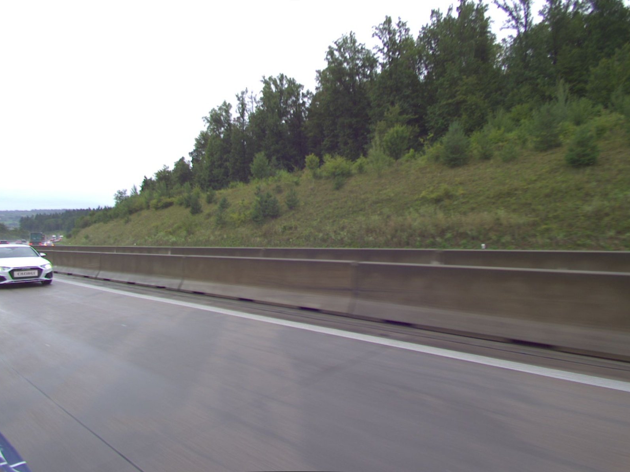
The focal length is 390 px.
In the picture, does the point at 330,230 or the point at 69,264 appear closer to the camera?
the point at 69,264

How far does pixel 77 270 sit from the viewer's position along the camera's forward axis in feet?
54.6

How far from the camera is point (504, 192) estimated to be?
32.2 meters

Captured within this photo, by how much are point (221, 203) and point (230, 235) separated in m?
12.4

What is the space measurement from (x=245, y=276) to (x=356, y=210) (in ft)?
104

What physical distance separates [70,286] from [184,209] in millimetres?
63263

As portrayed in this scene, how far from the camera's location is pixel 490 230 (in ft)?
93.7

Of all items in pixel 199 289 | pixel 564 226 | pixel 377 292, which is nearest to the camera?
pixel 377 292

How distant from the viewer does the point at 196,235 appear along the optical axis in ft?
185

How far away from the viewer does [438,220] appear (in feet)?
102

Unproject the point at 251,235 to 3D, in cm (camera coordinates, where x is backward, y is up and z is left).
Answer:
(-4693, 14, 775)

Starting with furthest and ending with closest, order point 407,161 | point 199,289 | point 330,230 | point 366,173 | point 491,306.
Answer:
point 407,161, point 366,173, point 330,230, point 199,289, point 491,306

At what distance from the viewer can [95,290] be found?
41.0 ft

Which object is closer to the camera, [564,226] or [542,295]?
[542,295]

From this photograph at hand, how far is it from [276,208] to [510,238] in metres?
27.3

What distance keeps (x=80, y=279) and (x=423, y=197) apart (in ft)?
94.0

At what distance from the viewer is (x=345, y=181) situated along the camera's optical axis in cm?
4914

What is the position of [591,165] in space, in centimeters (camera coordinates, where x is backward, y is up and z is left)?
(-3028, 512, -2057)

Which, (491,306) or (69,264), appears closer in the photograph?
(491,306)

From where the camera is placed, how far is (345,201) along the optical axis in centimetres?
4323

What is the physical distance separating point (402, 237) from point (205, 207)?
45.1m

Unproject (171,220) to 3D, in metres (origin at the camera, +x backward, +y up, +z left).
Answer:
(-71.89, 2.81, 26.77)

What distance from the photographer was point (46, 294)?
37.7ft
